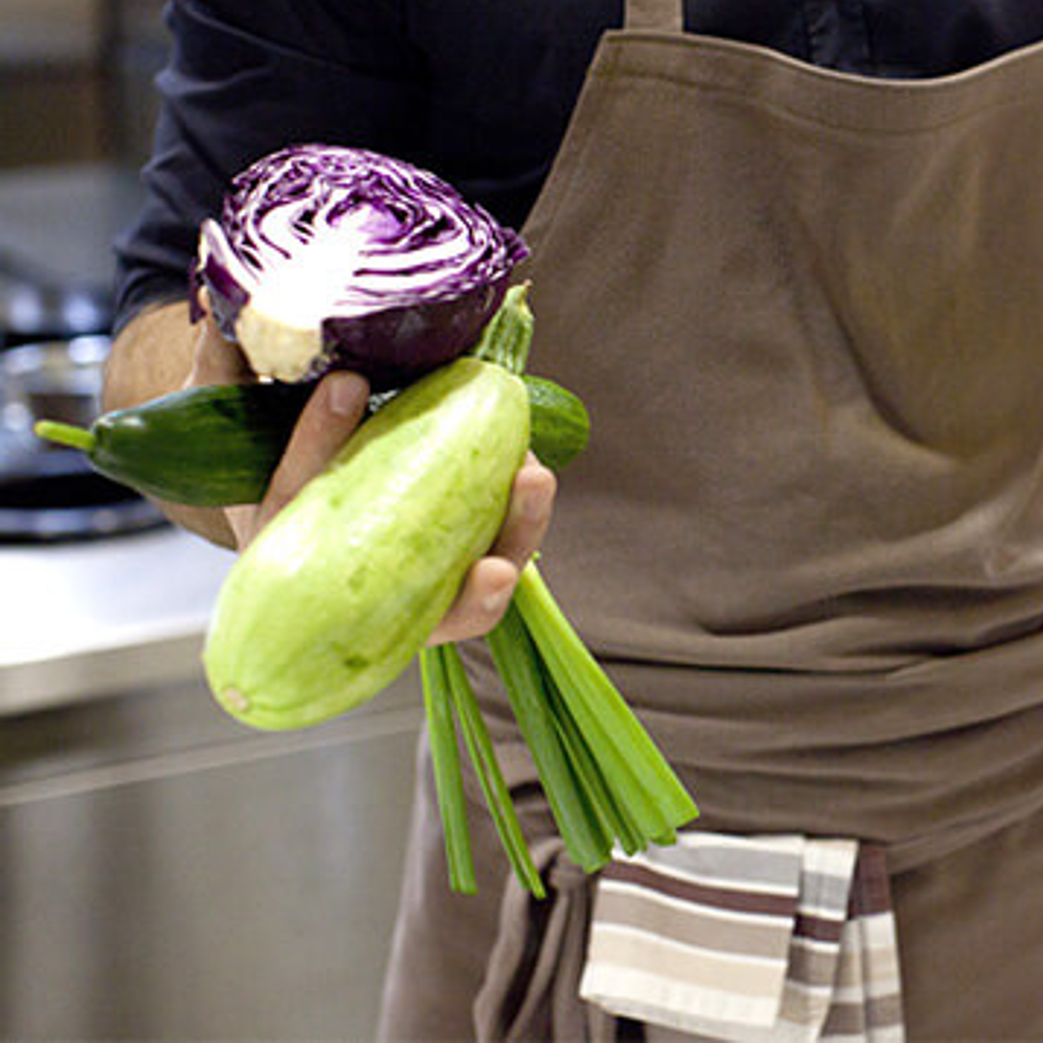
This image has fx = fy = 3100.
1. Planning a pinch grasp on the green zucchini seen at [252, 441]: how wide is it in cm? No need to be exact.
4 centimetres
2. hmm, the red cabbage or the green zucchini seen at [252, 441], which one is actually larger
the green zucchini
3. What's the distance between the green onion seen at [549, 718] and the green zucchini seen at [252, 441] in cm? No need to be exact.
18 centimetres
